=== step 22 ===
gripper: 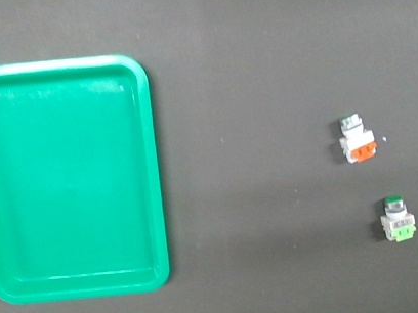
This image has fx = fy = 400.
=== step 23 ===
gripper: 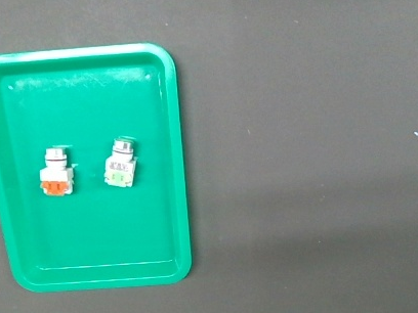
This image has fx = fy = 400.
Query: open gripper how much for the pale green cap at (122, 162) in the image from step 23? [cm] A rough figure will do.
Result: 4
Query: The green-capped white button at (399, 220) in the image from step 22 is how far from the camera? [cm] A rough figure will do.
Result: 58
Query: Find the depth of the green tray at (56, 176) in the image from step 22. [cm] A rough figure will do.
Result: 56
